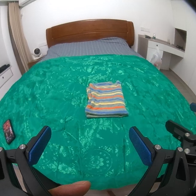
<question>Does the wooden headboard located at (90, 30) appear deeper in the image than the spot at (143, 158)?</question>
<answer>Yes.</answer>
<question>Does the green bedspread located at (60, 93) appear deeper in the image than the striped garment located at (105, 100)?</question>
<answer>Yes.</answer>
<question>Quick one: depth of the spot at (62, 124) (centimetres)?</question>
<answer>36.2 cm.</answer>
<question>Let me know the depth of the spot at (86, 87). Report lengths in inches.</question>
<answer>22.1 in.</answer>
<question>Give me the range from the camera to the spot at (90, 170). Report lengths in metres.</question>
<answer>0.239 m.</answer>
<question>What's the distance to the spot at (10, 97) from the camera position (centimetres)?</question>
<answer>50.9 cm.</answer>
